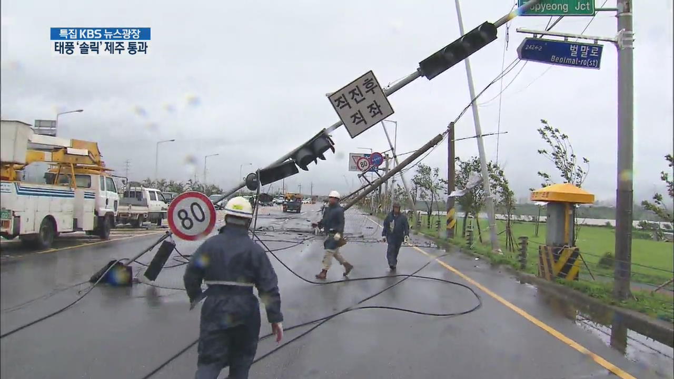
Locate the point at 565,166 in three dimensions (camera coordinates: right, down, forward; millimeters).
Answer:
(6854, -686, 14953)

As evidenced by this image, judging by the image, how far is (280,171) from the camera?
6.64 m

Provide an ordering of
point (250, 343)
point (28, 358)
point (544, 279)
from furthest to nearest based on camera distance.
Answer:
point (544, 279), point (28, 358), point (250, 343)

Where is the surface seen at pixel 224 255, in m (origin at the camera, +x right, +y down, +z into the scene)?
(-0.83, 0.48, 3.68)

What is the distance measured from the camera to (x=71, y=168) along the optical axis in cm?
1159

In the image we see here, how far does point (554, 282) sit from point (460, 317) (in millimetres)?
4114

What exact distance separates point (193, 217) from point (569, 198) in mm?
8020

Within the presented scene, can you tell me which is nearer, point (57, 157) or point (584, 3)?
point (57, 157)

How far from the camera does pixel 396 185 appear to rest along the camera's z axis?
171ft

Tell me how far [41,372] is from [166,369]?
3.65ft

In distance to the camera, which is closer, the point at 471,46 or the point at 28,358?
the point at 28,358

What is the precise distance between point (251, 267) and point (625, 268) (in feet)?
24.2

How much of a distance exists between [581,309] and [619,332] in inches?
57.6

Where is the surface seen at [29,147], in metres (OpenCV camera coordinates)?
(-1.51, -0.21, 2.46)

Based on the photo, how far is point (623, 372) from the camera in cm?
527

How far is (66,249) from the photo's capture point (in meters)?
14.3

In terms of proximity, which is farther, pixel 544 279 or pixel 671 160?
pixel 544 279

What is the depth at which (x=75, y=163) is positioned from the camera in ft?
40.4

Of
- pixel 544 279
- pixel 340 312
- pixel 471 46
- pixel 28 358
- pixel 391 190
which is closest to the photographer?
pixel 28 358

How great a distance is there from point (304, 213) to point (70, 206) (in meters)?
39.8

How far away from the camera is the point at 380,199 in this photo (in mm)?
60125

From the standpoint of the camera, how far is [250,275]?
146 inches

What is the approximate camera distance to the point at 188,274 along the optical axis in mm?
3775
